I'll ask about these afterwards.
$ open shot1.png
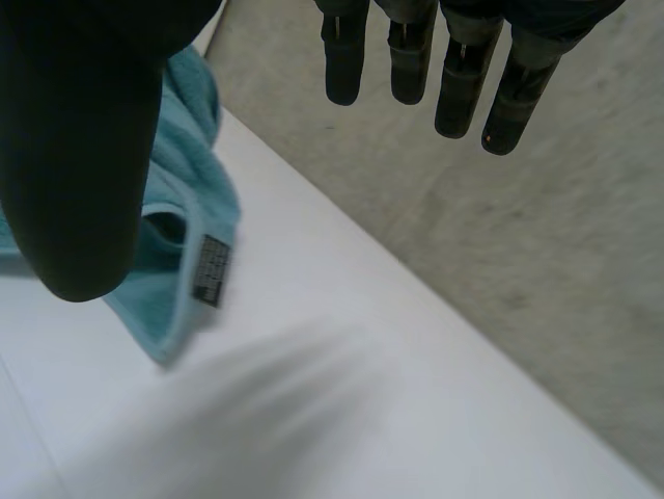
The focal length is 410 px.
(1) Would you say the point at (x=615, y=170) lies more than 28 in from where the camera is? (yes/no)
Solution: No
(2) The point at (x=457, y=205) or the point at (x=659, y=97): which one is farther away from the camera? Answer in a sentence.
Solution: Of the point at (x=457, y=205) and the point at (x=659, y=97), the more distant from the viewpoint is the point at (x=457, y=205).
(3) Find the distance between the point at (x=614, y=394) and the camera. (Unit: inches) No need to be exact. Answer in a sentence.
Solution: The point at (x=614, y=394) appears at a camera distance of 21 in.
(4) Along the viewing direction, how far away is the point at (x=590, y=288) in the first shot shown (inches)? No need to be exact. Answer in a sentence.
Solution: The distance from the camera to the point at (x=590, y=288) in the first shot shown is 21 in.
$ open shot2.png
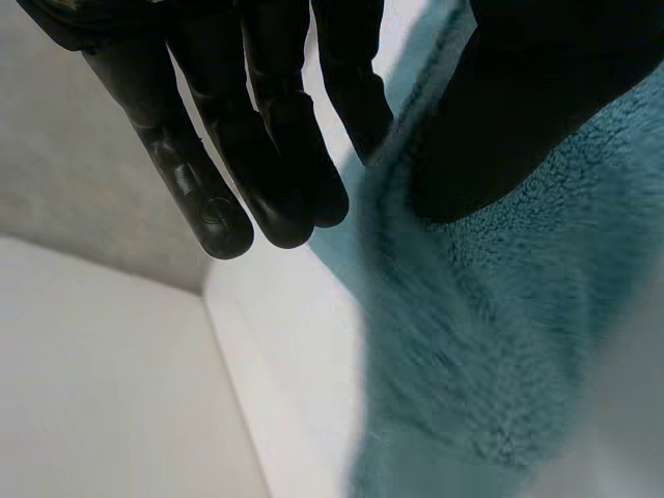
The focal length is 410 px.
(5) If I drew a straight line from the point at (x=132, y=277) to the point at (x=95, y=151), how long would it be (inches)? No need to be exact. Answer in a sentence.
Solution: The 3D distance between the point at (x=132, y=277) and the point at (x=95, y=151) comes to 7 in.
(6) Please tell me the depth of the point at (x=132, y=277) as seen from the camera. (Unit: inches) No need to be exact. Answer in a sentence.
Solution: From the viewpoint of this photo, the point at (x=132, y=277) is 23 in away.
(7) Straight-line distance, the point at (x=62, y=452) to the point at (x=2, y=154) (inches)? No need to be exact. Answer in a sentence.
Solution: The estimated distance from the point at (x=2, y=154) to the point at (x=62, y=452) is 15 in.
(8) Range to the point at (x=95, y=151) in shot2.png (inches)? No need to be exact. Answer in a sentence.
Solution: The z-distance from the camera to the point at (x=95, y=151) in shot2.png is 22 in.
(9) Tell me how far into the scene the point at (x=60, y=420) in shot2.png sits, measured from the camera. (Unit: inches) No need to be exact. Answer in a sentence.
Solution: The z-distance from the camera to the point at (x=60, y=420) in shot2.png is 14 in.
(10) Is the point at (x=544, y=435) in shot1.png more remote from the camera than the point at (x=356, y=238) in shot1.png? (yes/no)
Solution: No
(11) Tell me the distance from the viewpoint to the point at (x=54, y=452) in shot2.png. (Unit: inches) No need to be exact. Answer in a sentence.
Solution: The estimated depth of the point at (x=54, y=452) in shot2.png from the camera is 13 in.
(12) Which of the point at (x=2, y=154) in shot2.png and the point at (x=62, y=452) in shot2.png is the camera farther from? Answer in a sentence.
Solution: Measured from the camera, the farther of the point at (x=2, y=154) in shot2.png and the point at (x=62, y=452) in shot2.png is the point at (x=2, y=154) in shot2.png.
